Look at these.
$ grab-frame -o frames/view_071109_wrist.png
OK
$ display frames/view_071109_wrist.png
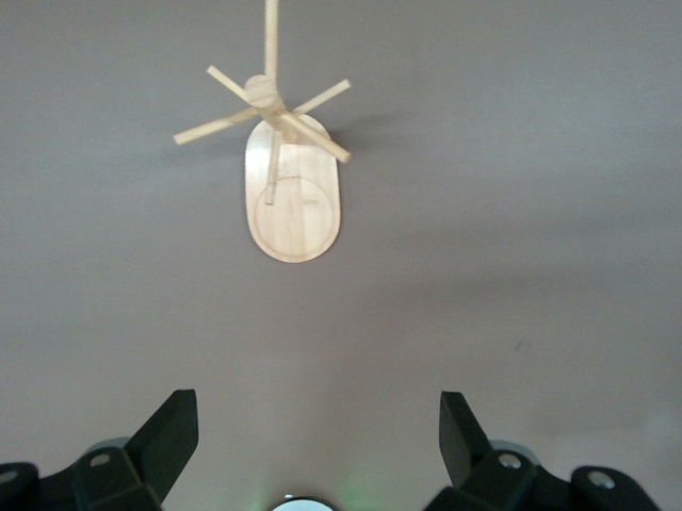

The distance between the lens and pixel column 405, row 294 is 657 mm.
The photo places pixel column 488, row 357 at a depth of 683 mm.
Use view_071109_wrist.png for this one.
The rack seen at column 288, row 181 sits 608 mm from the camera.
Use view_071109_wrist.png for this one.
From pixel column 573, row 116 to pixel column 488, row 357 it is 400 mm.
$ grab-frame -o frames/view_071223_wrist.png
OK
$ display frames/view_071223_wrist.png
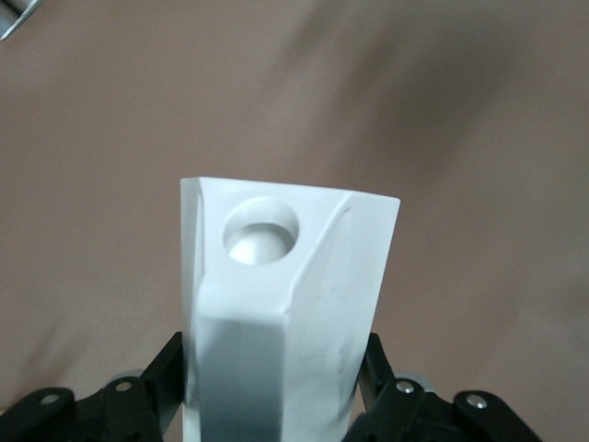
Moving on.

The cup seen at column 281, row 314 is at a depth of 107 mm.
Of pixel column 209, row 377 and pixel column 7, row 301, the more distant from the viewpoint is pixel column 7, row 301.
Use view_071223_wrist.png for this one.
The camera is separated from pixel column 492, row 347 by 551 mm.
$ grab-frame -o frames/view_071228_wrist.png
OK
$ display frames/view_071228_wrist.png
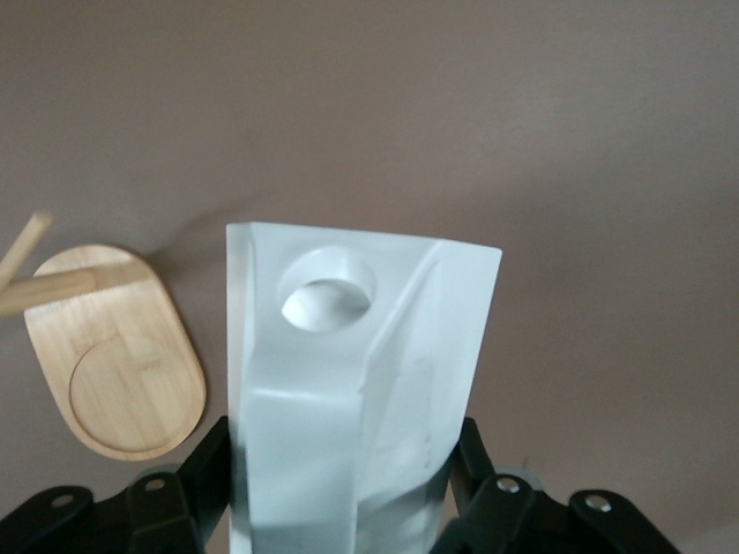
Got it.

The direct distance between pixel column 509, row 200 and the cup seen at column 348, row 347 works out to 392 mm.
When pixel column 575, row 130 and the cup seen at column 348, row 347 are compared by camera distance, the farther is pixel column 575, row 130.
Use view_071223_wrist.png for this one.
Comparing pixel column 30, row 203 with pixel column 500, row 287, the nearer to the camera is pixel column 30, row 203.
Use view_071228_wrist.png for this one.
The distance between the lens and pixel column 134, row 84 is 415 mm.
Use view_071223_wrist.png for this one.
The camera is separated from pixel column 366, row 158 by 520 mm.
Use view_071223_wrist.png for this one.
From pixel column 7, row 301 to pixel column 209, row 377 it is 500 mm.
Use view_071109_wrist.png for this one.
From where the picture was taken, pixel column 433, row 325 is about 668 mm away.
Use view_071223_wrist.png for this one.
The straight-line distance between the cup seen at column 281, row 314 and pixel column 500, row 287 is 551 mm.
